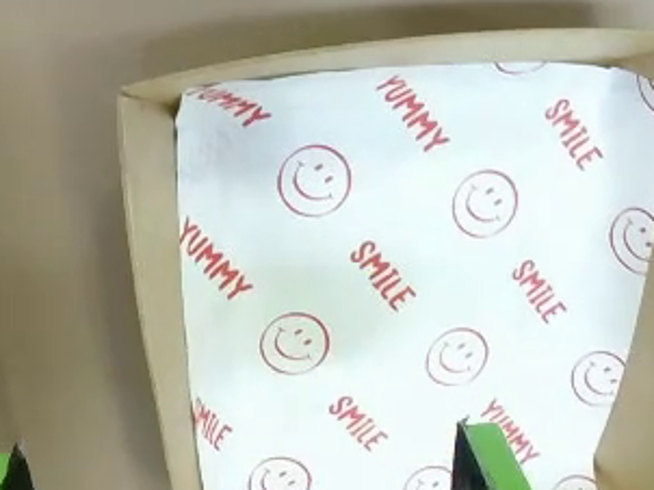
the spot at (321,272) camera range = 20 centimetres
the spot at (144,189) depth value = 17 centimetres
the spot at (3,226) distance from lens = 18 centimetres
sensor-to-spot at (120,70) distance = 18 centimetres
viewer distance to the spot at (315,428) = 21 centimetres
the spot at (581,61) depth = 19 centimetres
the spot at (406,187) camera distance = 19 centimetres
